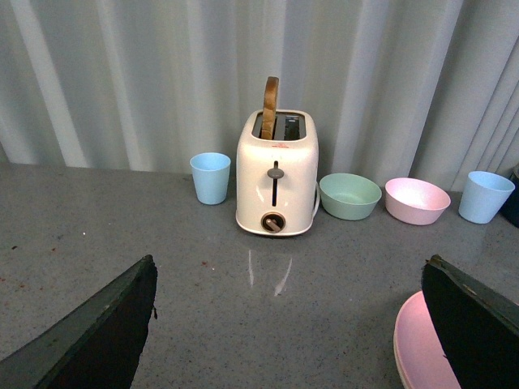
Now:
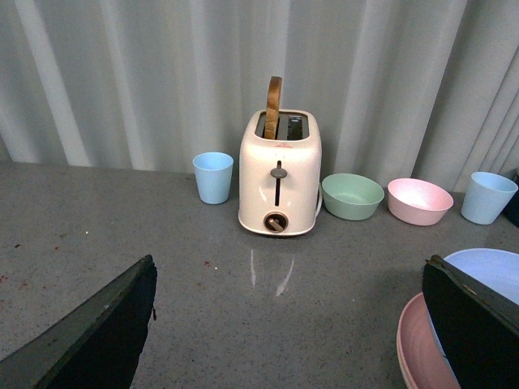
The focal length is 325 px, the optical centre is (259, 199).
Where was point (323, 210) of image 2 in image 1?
[320, 210]
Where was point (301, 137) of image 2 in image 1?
[298, 137]
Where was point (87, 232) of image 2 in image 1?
[84, 234]
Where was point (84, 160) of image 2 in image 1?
[82, 161]
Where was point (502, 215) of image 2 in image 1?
[499, 215]
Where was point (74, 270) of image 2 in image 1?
[71, 271]
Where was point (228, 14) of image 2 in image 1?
[224, 15]
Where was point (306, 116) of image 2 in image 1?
[303, 116]
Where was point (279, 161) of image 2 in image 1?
[276, 161]
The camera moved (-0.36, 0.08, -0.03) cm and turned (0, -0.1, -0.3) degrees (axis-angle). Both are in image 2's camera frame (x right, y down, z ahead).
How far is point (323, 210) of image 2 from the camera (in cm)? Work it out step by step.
In image 1: (320, 210)
Lens distortion: small
Without the rotation = (320, 210) rotated by (0, 0.1, 0.3) degrees = (321, 210)
Shift in x = 321 − 323 = -2 px, too small to triangulate
Depth by eye ≈ 64.3 cm
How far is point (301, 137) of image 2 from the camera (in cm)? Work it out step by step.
In image 1: (298, 137)
Lens distortion: small
Without the rotation = (298, 137) rotated by (0, 0.1, 0.3) degrees = (299, 137)
Shift in x = 299 − 301 = -2 px, too small to triangulate
Depth by eye ≈ 53.5 cm
